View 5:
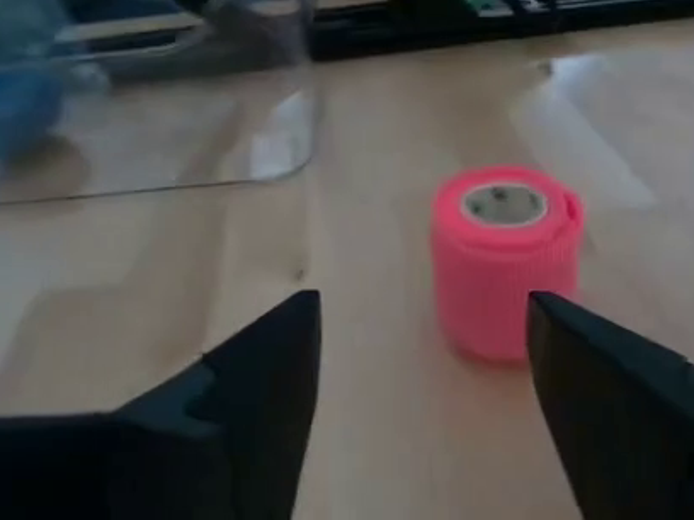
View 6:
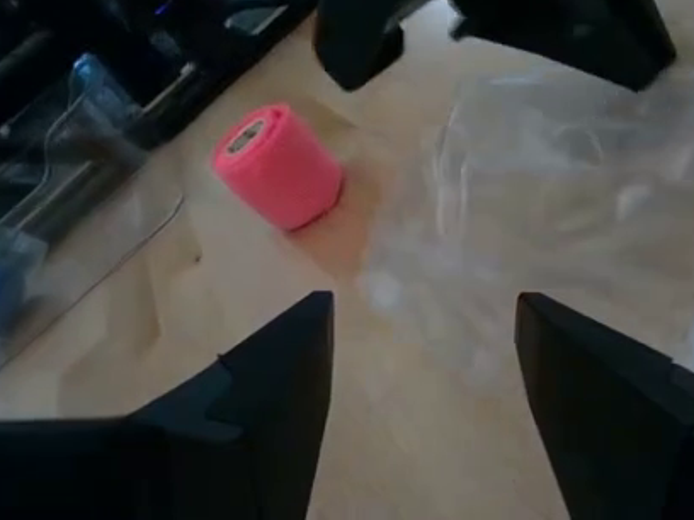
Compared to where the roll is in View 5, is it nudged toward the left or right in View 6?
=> left
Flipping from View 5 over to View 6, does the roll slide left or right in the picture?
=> left
